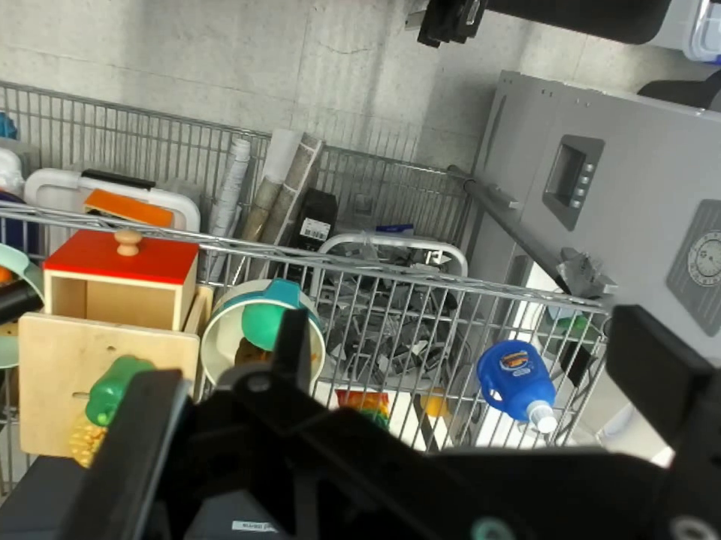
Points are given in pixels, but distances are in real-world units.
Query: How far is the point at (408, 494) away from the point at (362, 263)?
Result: Just about 53.1 centimeters.
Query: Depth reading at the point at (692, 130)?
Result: Looks like 58.7 centimeters.
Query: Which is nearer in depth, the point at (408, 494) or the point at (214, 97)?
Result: It's the point at (408, 494).
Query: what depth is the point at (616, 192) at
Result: Looks like 70.3 centimeters.
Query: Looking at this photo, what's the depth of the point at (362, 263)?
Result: That's 60.7 centimeters.
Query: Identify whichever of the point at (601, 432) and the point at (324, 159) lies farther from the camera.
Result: It would be the point at (324, 159).
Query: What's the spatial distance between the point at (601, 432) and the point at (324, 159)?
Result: Around 72.6 centimeters, point to point.
